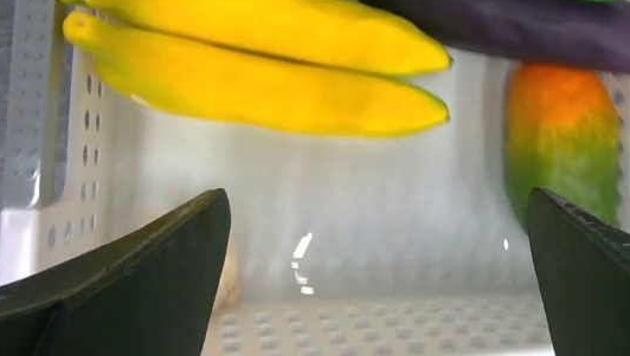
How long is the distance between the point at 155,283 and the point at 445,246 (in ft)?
0.71

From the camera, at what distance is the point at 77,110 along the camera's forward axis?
0.21 metres

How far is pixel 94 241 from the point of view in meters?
0.24

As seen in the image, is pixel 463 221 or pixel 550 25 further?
pixel 463 221

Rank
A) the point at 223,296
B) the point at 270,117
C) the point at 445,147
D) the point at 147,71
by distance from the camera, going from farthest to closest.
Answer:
the point at 445,147, the point at 223,296, the point at 270,117, the point at 147,71

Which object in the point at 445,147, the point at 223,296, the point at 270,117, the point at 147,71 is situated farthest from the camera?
the point at 445,147

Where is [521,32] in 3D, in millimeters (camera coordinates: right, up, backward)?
(99, 70, -230)

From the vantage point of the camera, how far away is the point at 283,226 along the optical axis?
27.4 cm

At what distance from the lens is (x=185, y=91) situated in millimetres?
224

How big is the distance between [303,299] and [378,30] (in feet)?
0.47

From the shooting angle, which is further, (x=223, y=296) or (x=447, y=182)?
(x=447, y=182)

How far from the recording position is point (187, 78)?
0.22m

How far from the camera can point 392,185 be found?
0.935 feet

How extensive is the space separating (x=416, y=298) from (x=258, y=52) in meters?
0.16

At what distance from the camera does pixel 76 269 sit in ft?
0.32

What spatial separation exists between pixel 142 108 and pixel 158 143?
0.061 feet

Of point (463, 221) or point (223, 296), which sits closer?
point (223, 296)

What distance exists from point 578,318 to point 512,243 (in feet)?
0.67

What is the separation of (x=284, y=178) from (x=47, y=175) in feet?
0.37

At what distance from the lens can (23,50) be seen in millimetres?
180

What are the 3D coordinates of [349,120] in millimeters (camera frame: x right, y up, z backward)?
(17, 27, -241)

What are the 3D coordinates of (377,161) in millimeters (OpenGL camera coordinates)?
(35, 9, -282)

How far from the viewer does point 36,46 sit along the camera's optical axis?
7.12 inches
